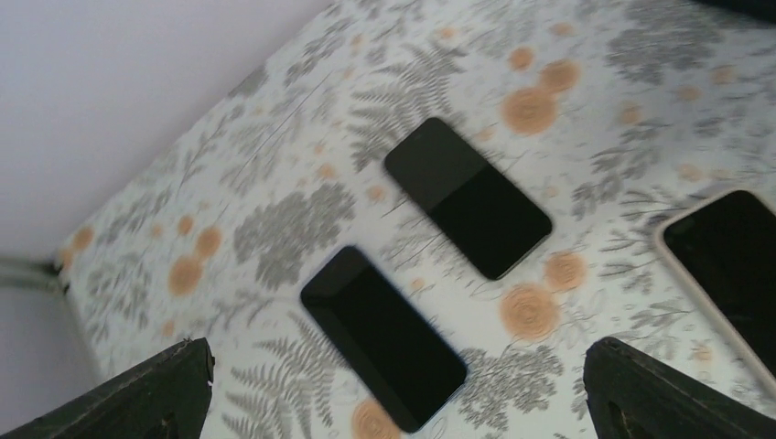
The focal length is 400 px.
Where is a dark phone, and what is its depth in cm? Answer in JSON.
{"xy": [408, 366], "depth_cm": 30.4}
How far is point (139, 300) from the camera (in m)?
0.40
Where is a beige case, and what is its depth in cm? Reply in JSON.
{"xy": [709, 310], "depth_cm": 26.0}
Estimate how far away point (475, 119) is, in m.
0.36
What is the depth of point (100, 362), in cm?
39.4
